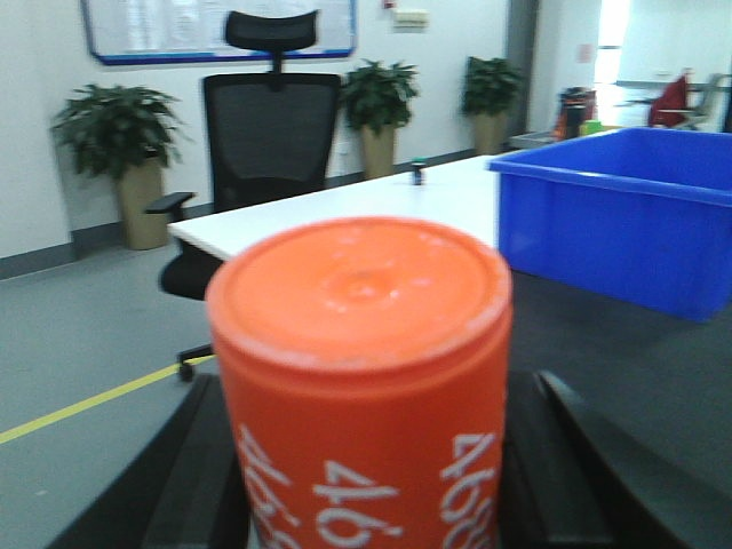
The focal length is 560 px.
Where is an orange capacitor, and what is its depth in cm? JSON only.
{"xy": [360, 379], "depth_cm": 7.0}
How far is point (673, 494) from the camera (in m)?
0.07
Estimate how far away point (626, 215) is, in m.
0.74
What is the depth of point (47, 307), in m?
2.89
